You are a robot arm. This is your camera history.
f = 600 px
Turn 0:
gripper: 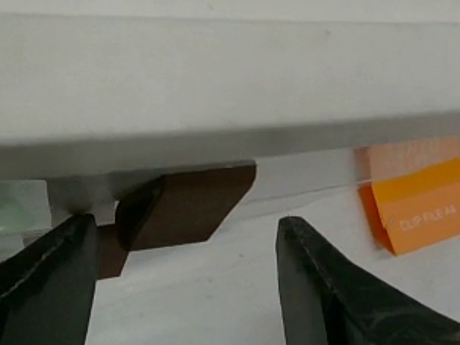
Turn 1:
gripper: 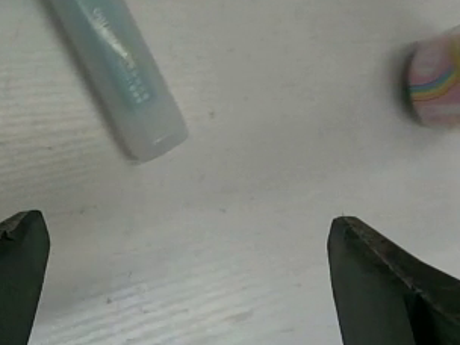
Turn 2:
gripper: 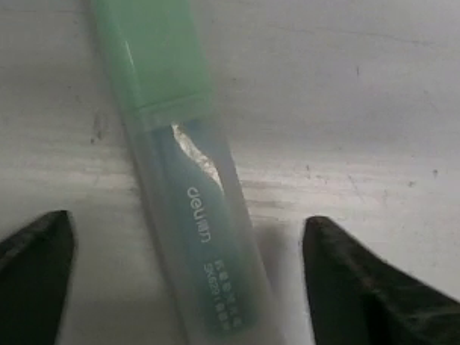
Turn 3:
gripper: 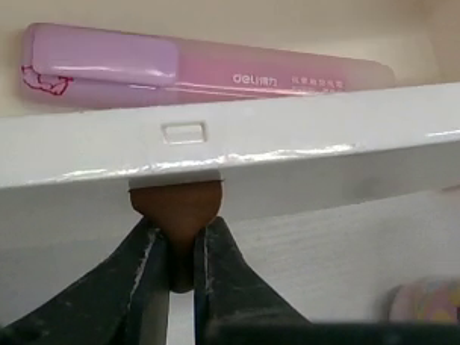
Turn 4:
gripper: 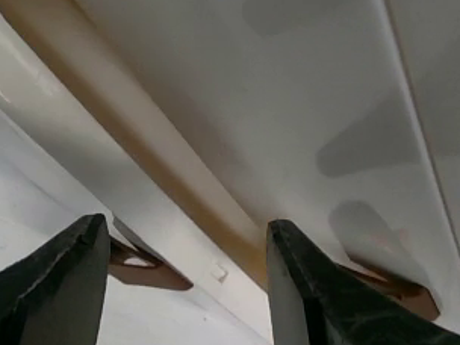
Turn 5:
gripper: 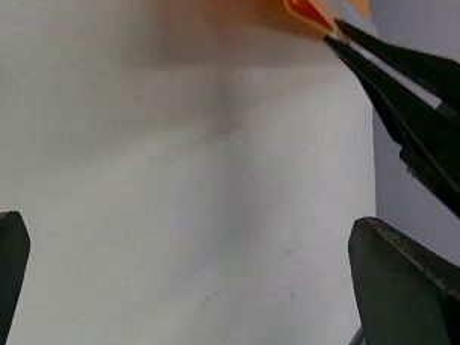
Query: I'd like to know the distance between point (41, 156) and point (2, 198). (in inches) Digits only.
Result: 0.9
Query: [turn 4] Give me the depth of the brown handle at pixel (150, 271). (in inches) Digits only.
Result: 7.8
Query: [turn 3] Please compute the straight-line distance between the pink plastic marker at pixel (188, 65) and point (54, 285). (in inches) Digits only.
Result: 7.2
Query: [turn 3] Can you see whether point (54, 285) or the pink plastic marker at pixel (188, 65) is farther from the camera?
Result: point (54, 285)
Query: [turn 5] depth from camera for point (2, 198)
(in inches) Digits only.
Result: 8.3
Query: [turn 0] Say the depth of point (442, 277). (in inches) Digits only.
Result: 16.6
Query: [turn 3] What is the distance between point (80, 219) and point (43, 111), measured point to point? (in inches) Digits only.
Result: 1.9
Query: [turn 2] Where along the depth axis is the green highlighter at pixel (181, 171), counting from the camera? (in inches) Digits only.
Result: 6.0
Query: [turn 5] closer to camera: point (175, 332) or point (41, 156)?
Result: point (41, 156)
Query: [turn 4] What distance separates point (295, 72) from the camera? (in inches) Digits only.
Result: 3.7
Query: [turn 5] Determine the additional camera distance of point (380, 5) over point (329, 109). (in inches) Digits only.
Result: 5.9
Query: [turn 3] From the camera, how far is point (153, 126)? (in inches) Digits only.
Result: 4.8
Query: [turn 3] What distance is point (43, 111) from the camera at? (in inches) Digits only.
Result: 7.1
